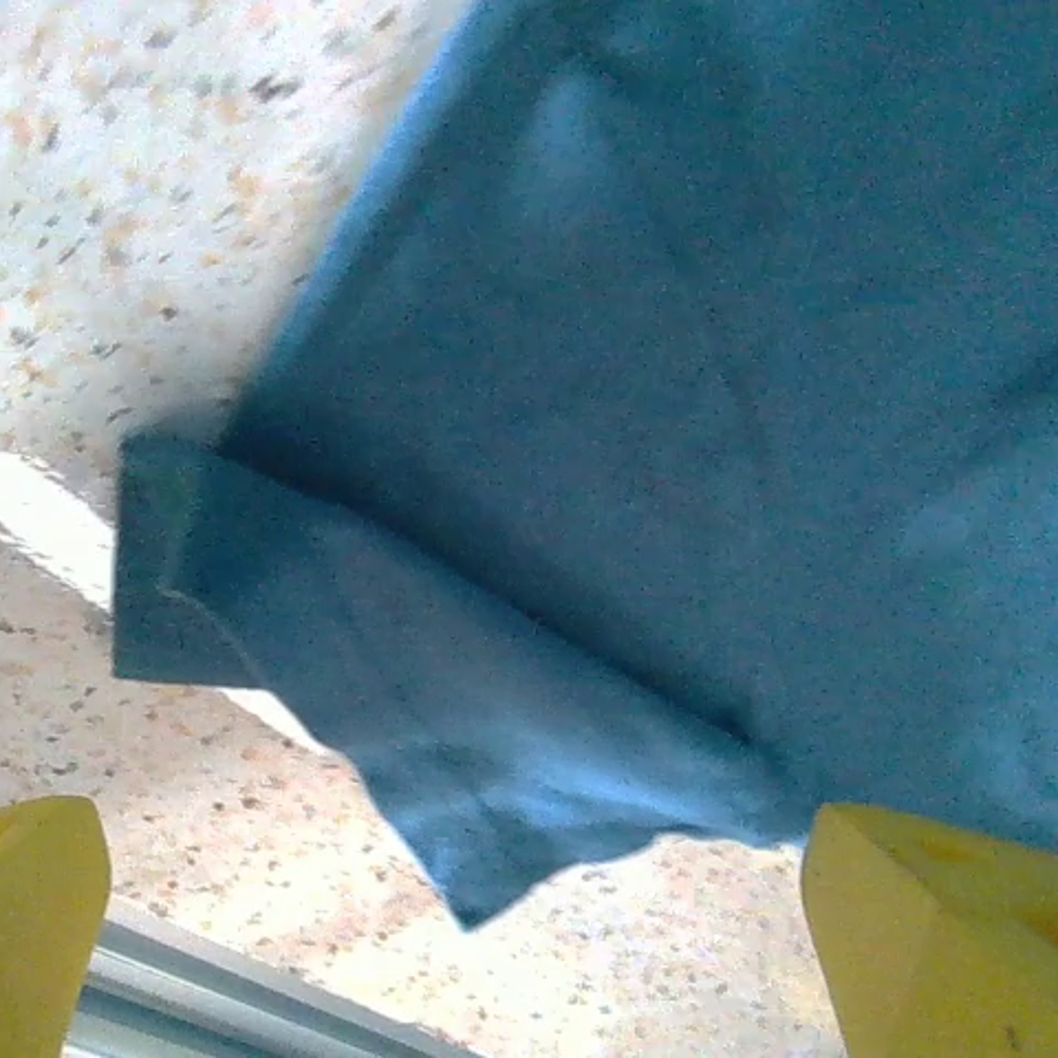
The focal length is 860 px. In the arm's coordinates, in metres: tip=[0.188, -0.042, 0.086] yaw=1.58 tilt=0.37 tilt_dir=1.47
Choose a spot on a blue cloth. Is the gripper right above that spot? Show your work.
Blue cloth: pixel (673, 474)
Spot straight below the gripper: (316, 550)
Gap right in the image ≈ 0.076 m
Gap up in the image ≈ -0.002 m
Image right, in the arm's axes = (cos(yaw), sin(yaw)) = (cos(1.58), sin(1.58)) = (-0.009, 1.000)
Image up, in the arm's axes = (-sin(yaw), cos(yaw)) = (-1.000, -0.009)
Move = gap right * image right + gap up * image up = 0.076 * (-0.009, 1.000) + (-0.002) * (-1.000, -0.009) = (0.001, 0.076) m
New position = tip + move = (0.188, -0.042) + (0.001, 0.076) = (0.189, 0.034) m
Distance to move = sqrt(0.001^2 + 0.076^2) = 0.076 m
Lined up (within 0.02 m)? 0.076 >= 0.02, so no
